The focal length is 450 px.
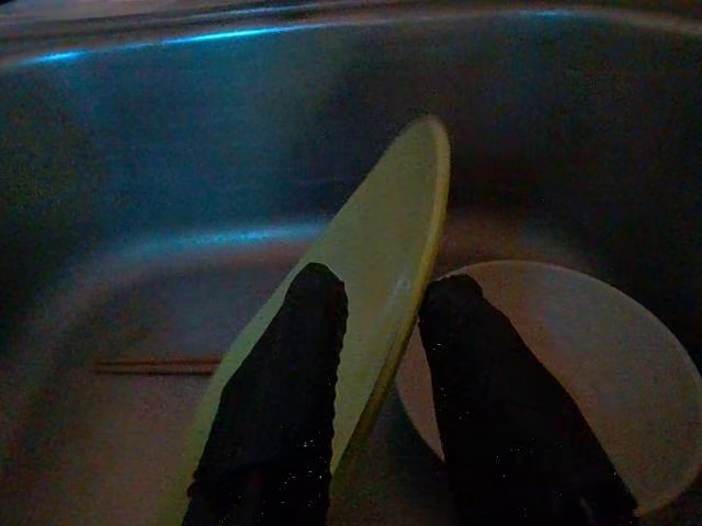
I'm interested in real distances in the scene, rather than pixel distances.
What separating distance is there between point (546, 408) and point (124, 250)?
340 millimetres

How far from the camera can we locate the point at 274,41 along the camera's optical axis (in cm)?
26.4

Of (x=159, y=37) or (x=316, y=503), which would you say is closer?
(x=316, y=503)

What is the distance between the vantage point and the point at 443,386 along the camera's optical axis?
0.257ft

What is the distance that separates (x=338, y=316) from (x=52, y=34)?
0.295 m

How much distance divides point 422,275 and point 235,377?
1.87 inches

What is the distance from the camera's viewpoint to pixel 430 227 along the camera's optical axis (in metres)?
0.104

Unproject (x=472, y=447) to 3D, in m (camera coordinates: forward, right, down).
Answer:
(0.069, 0.019, 0.031)

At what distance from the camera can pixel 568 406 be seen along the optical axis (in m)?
0.064

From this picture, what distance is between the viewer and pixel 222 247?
339mm

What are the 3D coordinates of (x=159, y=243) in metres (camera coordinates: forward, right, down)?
(0.339, -0.151, -0.008)

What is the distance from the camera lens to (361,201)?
0.756ft

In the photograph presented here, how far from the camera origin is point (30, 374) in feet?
0.901

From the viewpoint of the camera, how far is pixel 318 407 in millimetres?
64

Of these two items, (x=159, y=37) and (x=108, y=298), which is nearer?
(x=159, y=37)

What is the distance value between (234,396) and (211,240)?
0.290m

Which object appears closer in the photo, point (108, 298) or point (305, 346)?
point (305, 346)
